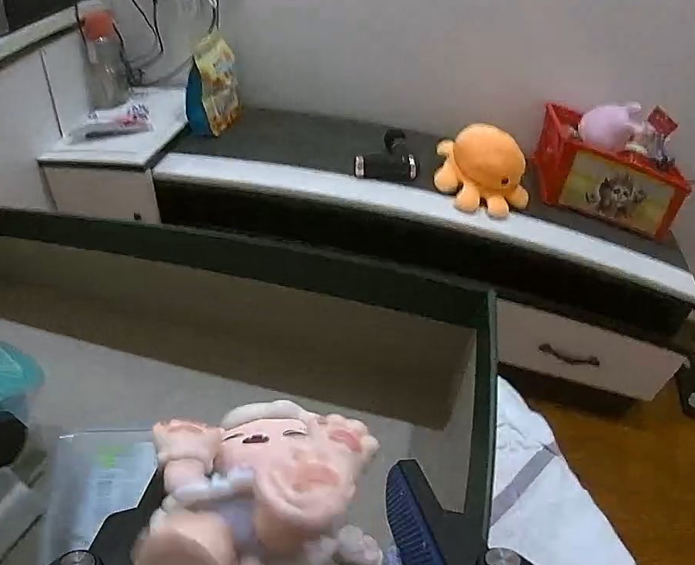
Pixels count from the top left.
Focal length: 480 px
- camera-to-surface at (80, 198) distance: 94 cm
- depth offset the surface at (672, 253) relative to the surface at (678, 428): -14 cm
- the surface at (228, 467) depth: 9 cm
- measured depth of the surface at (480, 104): 104 cm
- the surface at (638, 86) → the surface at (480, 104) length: 40 cm
